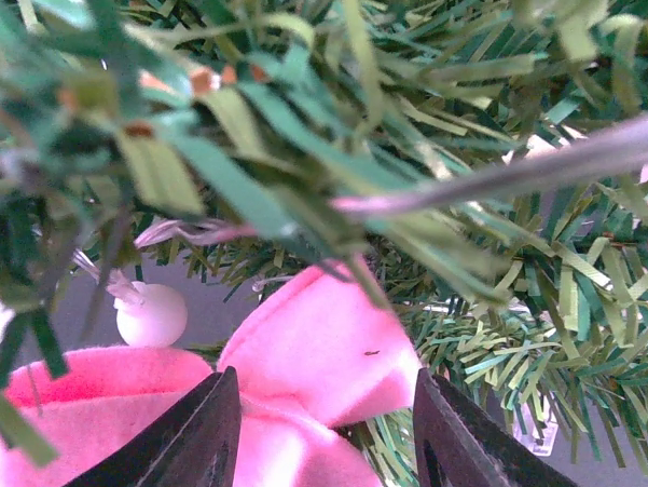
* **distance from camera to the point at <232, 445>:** 9 centimetres
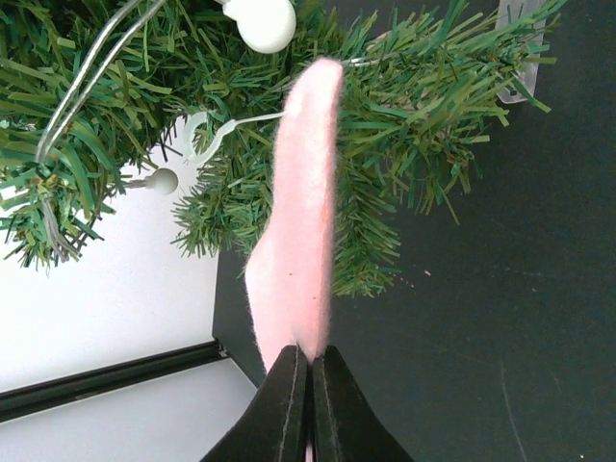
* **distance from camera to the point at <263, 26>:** 10 centimetres
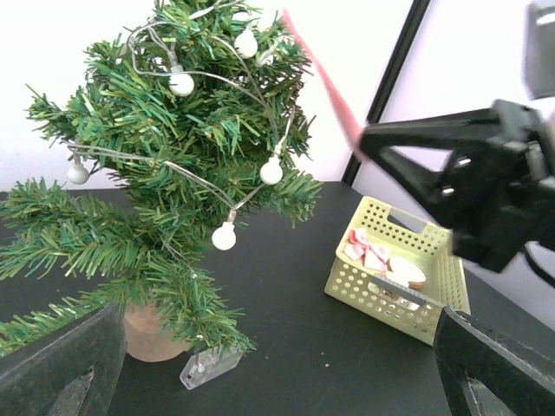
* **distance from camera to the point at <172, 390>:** 35 centimetres
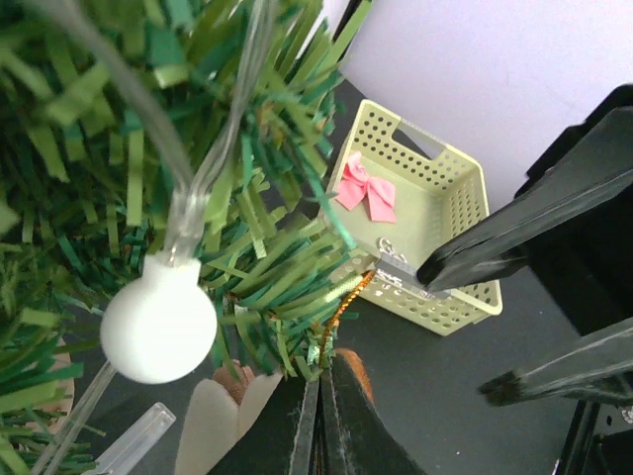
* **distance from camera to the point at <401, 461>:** 5 centimetres
